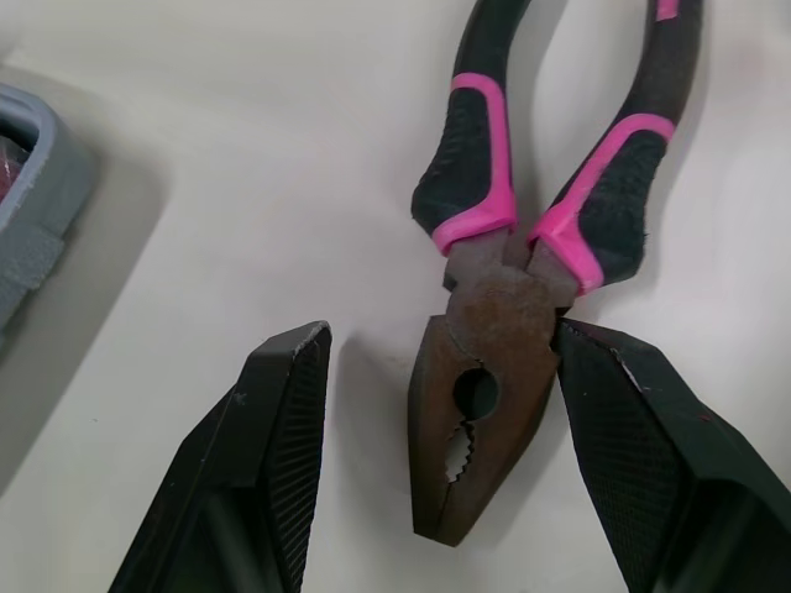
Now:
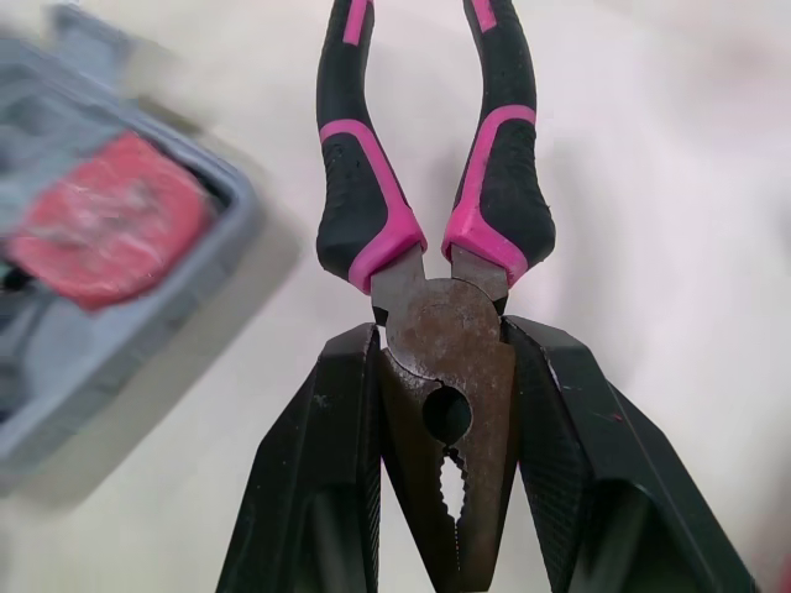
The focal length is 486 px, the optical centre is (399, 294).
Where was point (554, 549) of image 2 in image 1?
on the gripper
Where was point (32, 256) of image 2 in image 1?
out of view
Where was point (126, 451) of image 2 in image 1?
out of view
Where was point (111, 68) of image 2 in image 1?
out of view
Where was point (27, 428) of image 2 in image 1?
out of view
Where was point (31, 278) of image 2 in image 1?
out of view
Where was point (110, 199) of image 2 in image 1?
out of view
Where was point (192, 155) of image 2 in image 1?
out of view
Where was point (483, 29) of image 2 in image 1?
moved
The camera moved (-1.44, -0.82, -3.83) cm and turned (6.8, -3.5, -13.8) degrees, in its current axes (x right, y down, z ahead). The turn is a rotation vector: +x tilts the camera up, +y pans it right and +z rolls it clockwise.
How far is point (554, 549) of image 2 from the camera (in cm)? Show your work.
In image 1: it moves with the camera, so can't triangulate
Depth ≈ 6.8 cm
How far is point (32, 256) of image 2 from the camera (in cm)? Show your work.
In image 1: out of view, so can't triangulate
Depth ≈ 14.3 cm
